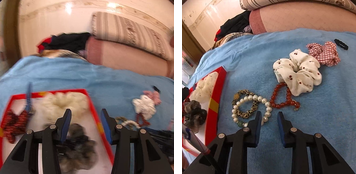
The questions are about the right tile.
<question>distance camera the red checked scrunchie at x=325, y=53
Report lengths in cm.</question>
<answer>11.6cm</answer>
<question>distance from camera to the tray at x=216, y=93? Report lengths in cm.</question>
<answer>17.4cm</answer>
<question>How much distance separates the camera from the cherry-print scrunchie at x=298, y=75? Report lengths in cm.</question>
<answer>12.0cm</answer>
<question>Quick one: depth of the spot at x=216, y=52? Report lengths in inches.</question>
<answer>17.0in</answer>
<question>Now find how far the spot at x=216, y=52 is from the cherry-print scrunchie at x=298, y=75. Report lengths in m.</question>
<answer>0.550m</answer>
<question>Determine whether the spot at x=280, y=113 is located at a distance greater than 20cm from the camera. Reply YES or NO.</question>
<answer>NO</answer>
